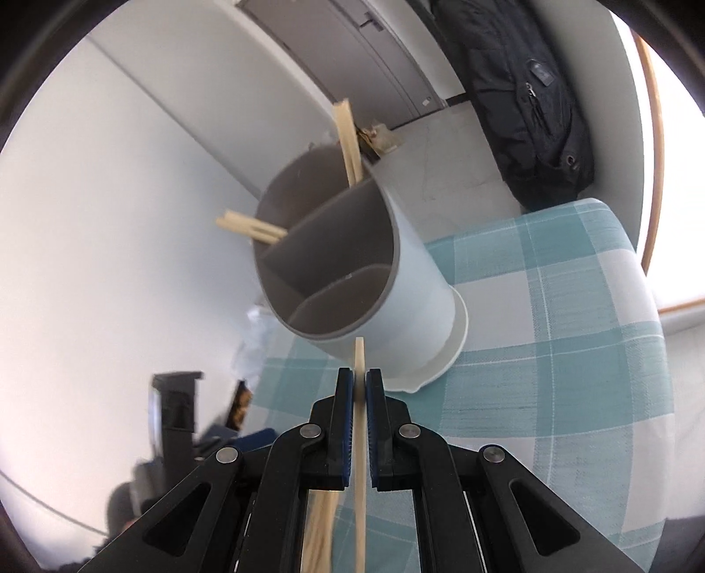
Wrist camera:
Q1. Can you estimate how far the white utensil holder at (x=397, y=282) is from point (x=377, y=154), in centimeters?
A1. 188.4 cm

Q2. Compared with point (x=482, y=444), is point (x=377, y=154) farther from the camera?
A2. Yes

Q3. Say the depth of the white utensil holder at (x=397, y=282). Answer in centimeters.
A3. 14.5 cm

